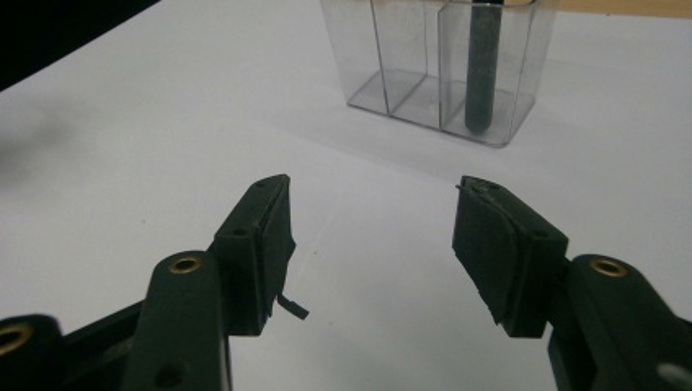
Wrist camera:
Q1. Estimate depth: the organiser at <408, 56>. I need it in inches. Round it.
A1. It's 8 in away.

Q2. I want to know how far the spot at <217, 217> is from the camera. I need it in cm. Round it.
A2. Around 23 cm.

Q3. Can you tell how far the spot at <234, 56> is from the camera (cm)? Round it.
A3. Its depth is about 38 cm.

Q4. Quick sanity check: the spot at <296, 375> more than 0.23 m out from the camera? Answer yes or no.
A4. no

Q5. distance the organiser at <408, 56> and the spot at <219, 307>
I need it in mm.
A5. Around 188 mm.

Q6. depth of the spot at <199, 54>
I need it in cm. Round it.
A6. Around 40 cm.

